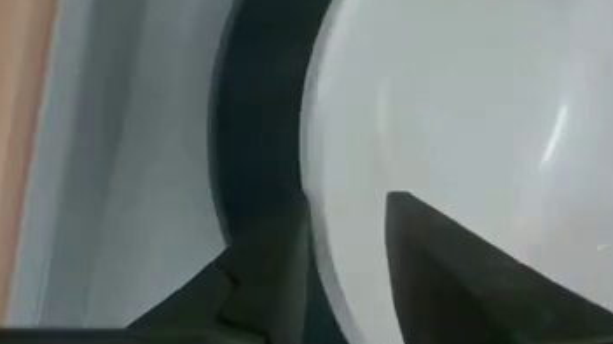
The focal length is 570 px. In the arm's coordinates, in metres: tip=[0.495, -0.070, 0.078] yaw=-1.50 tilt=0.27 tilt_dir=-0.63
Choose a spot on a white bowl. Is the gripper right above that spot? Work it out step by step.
White bowl: at (578, 70)
Where the gripper would land: (280, 134)
Error right in the image ≈ 0.087 m
Error up in the image ≈ 0.022 m
Image right, in the arm's axes = (cos(yaw), sin(yaw)) = (cos(-1.50), sin(-1.50)) = (0.071, -0.997)
Image up, in the arm's axes = (-sin(yaw), cos(yaw)) = (0.997, 0.071)
Move = error right × image right + error up × image up = 0.087 × (0.071, -0.997) + 0.022 × (0.997, 0.071) = (0.028, -0.085) m
New position = tip + move = (0.495, -0.070) + (0.028, -0.085) = (0.523, -0.155) m
Distance to move = √(0.028² + (-0.085)²) = 0.089 m
Lined up (within 0.02 m)? 0.089 ≥ 0.02, so no
